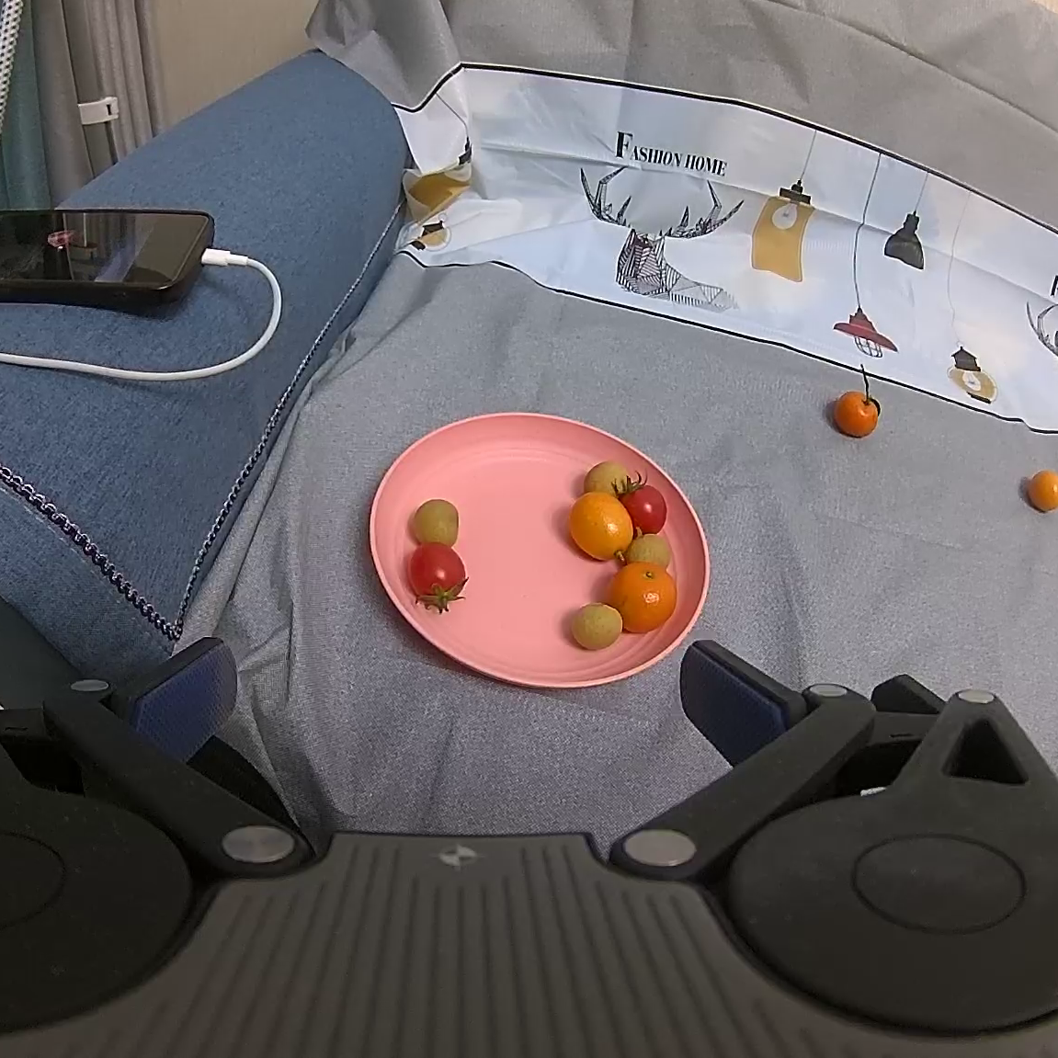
**Between the phone located at (x=74, y=257) and the smaller stemless orange fruit located at (x=642, y=589), which has the smaller pixel column number, counting from the image's left edge: the phone located at (x=74, y=257) or the smaller stemless orange fruit located at (x=642, y=589)?**
the phone

**If the left half of the photo were blacked out, could you still see the phone located at (x=74, y=257)?**
no

**If the picture were flipped upside down, would the phone located at (x=74, y=257) be above the smaller stemless orange fruit located at (x=642, y=589)?**
no

**Along a one-metre shelf, which could you line up more of, end to end: the pink plate located at (x=514, y=473) or the smaller stemless orange fruit located at (x=642, y=589)?**
the smaller stemless orange fruit

**Is there more horizontal room between the blue cushion located at (x=90, y=498) and the right edge of the photo than between it and the left edge?**
yes

**To push the blue cushion located at (x=90, y=498) aside, should the gripper travel along the left or right part of the frame?**
left

